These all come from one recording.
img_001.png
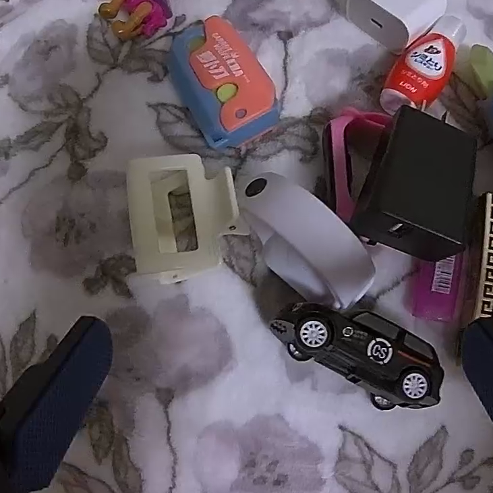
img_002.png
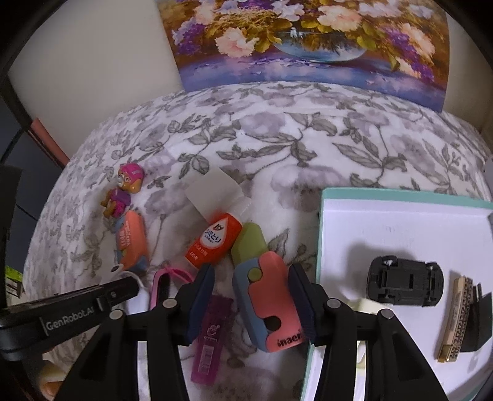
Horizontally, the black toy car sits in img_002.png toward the right.
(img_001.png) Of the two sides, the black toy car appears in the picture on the right.
